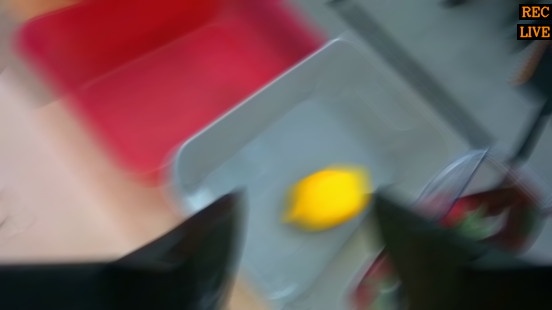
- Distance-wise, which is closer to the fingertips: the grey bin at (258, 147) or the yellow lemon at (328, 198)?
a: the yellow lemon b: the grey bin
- a
